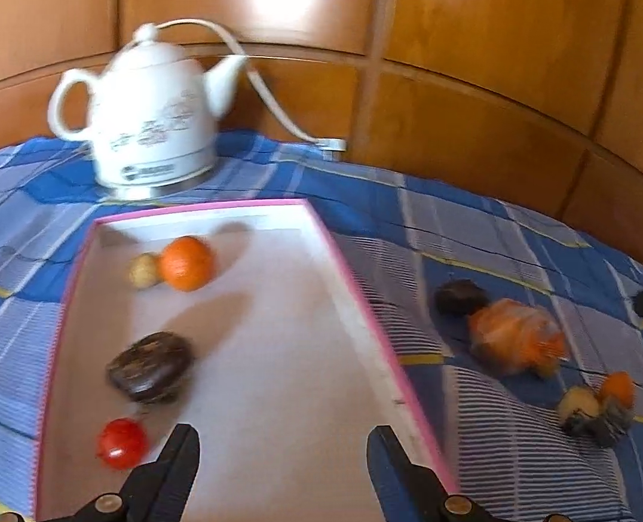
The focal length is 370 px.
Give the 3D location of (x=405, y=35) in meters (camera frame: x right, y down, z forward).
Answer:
(0.124, -0.324, 0.441)

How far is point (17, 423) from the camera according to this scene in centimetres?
14.4

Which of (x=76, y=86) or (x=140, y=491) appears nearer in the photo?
(x=140, y=491)

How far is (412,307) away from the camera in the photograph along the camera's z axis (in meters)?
0.286

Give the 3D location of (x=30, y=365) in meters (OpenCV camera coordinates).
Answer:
(-0.191, 0.060, 0.178)

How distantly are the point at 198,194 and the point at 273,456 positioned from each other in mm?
298

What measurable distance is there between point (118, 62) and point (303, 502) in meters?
0.438

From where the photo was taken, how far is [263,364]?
0.696 feet

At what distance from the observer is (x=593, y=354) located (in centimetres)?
29.2

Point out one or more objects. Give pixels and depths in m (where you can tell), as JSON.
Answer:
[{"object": "dark brown fruit", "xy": [150, 367], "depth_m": 0.162}, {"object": "red tomato", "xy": [122, 443], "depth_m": 0.134}, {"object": "small tan fruit", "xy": [144, 272], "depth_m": 0.238}, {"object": "wooden panelled wall", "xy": [464, 39]}, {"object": "pink-rimmed white tray", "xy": [360, 301], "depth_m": 0.232}, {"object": "white teapot-shaped kettle", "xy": [147, 122], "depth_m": 0.329}]

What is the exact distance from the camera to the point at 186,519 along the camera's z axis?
129 millimetres

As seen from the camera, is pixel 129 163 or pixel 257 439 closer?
pixel 257 439

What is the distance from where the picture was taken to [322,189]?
41.2 cm

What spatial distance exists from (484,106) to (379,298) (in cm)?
40.7

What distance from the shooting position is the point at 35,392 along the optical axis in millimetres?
164

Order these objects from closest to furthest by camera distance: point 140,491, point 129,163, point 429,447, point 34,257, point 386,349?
point 140,491 → point 429,447 → point 386,349 → point 34,257 → point 129,163

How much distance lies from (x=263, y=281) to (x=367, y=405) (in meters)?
0.123

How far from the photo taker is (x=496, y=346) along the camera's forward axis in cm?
23.7
